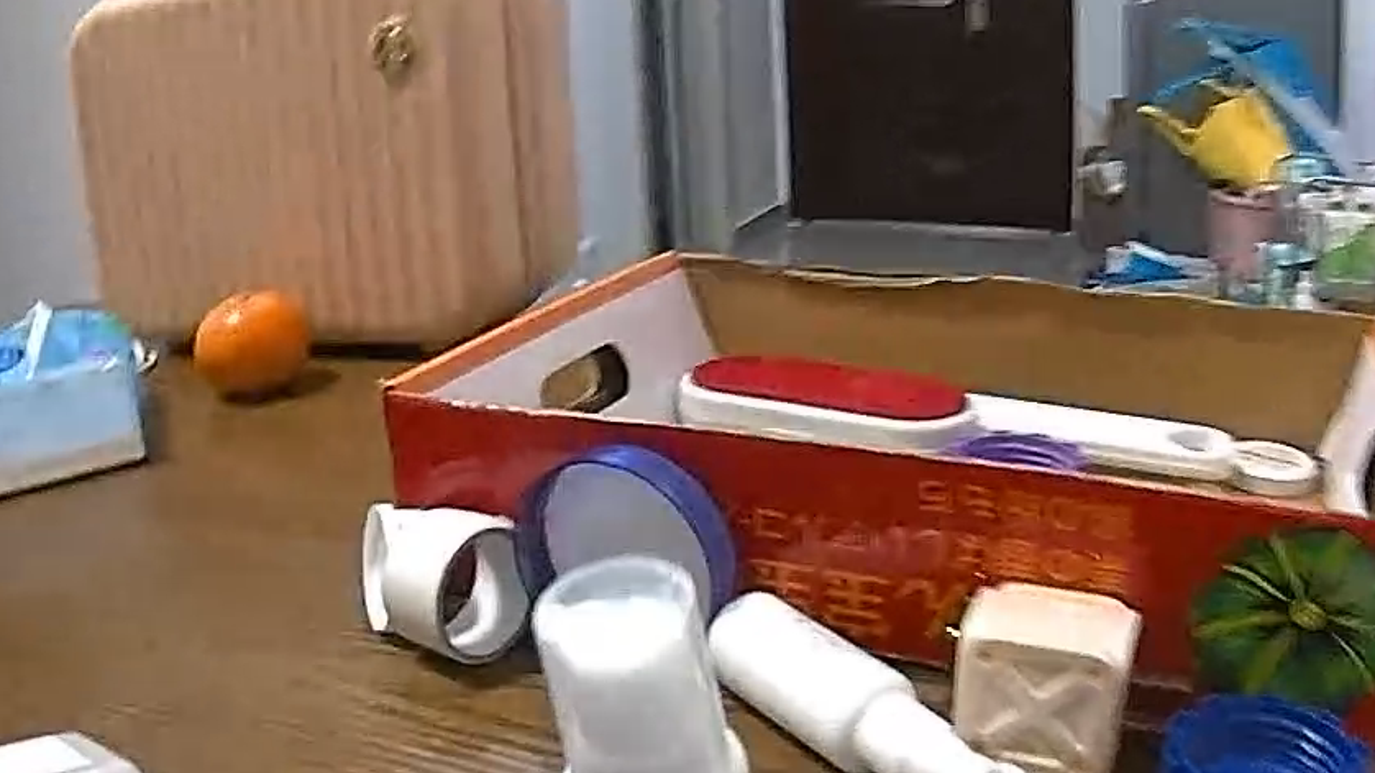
Q: If the robot turned its wrist camera as little as possible so that the red cardboard box at column 1316, row 601 just slipped out of view, would it turn left or right?
A: Left
Q: To hide the beige cube at column 1042, row 660, which half of the photo should you cover, the right or left?
A: Right
